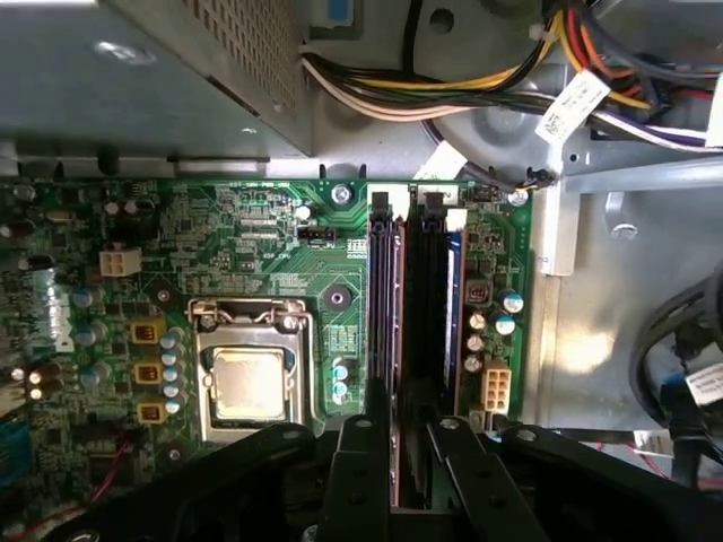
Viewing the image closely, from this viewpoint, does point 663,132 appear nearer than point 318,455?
No

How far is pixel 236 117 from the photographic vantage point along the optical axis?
0.324 ft

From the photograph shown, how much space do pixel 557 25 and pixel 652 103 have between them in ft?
0.150

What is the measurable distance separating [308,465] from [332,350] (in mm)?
88

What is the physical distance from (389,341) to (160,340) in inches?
3.84

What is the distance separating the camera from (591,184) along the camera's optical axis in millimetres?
163

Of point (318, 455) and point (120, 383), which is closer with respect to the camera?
point (318, 455)

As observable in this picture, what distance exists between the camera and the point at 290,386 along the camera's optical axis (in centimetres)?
19.3

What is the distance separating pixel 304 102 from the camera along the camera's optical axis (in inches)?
6.58

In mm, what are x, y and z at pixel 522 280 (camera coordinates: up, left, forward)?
(-2, -68, 188)

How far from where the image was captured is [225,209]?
0.185 metres

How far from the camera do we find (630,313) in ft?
0.678

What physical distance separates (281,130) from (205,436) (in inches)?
5.57

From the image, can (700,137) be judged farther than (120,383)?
No

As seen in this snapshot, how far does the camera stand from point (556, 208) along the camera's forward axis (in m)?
0.187

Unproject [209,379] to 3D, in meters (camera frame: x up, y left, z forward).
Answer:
(-0.045, 0.066, 0.192)

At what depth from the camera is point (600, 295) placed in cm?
20.5

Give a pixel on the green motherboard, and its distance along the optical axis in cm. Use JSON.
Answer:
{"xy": [261, 236], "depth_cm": 18.7}
